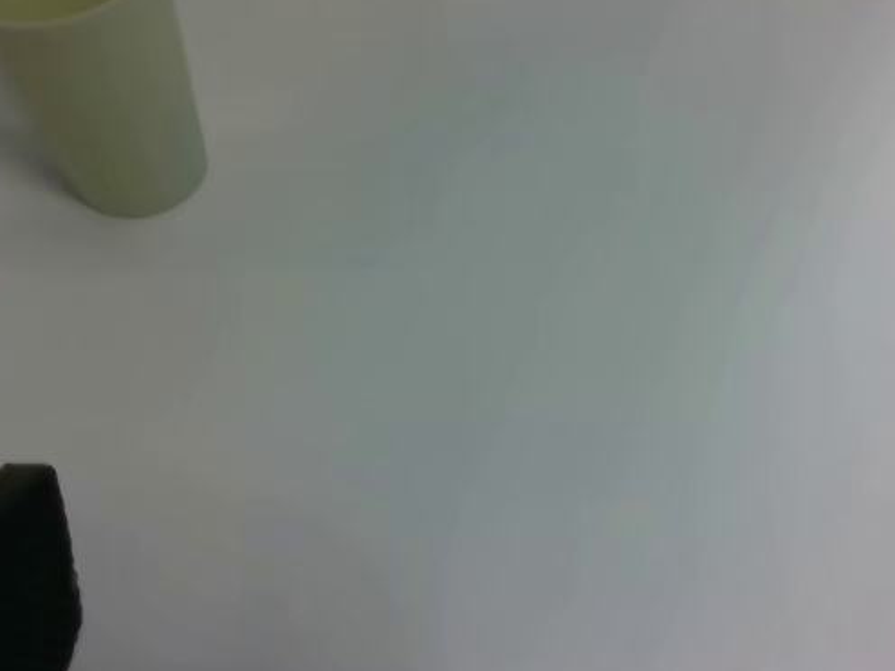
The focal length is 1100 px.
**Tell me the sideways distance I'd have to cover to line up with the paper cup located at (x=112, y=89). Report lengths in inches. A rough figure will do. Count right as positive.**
-5

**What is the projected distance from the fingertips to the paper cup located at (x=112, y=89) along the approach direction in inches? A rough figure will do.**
11

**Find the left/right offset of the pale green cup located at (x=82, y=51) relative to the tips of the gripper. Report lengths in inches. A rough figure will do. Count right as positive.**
-5

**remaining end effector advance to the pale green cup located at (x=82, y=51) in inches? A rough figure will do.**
11

